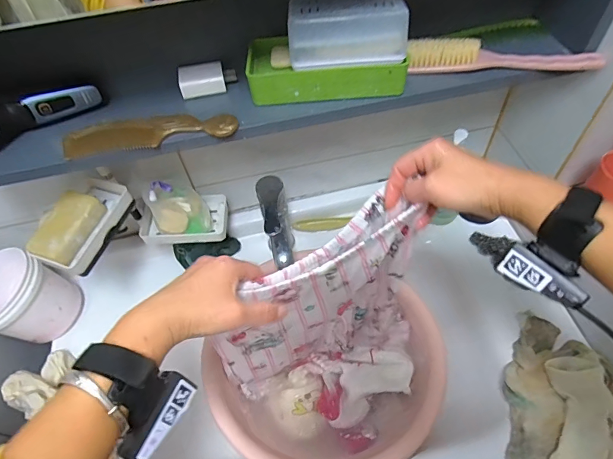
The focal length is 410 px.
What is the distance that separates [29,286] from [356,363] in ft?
1.613

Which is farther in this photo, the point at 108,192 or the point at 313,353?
the point at 313,353

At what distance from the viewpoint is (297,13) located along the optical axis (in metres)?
0.412

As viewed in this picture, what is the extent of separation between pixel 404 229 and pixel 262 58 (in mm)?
265

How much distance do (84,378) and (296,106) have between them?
33.8cm

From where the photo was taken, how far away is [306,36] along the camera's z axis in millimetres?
414

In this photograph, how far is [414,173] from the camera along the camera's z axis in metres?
0.395

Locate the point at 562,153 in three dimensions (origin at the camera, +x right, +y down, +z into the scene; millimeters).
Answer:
(360, -106, 569)

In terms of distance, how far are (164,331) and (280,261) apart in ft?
0.915

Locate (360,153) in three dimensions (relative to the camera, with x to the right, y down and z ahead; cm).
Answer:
(9.5, -13.3, 70.6)

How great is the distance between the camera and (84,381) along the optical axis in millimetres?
275

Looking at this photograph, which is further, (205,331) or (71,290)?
(71,290)

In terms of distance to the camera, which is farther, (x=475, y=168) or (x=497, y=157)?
(x=497, y=157)

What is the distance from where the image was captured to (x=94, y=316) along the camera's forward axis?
2.177ft

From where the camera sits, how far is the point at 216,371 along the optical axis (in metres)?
0.571

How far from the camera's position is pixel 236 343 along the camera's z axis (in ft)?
1.584

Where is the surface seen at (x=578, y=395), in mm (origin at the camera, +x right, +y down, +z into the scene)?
(347, 212, 517)

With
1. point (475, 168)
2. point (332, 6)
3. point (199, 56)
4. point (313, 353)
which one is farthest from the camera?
point (313, 353)

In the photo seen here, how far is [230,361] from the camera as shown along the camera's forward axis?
521 millimetres

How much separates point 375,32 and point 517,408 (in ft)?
1.684

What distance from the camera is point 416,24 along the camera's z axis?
0.632 metres

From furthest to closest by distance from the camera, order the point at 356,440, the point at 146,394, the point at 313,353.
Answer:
the point at 313,353
the point at 356,440
the point at 146,394

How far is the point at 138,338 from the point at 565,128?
1.929ft
